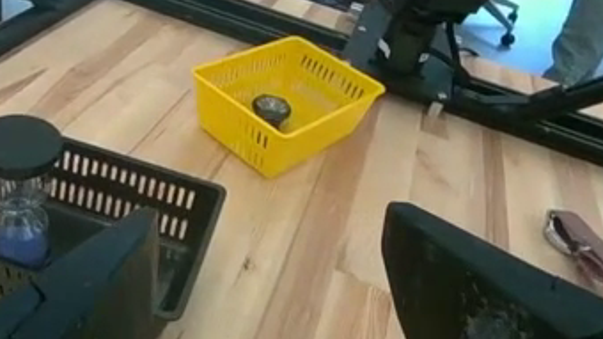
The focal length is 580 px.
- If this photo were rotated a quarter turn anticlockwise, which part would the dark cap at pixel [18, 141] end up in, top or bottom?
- Bottom.
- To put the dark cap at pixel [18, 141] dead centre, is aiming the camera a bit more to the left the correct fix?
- Yes.
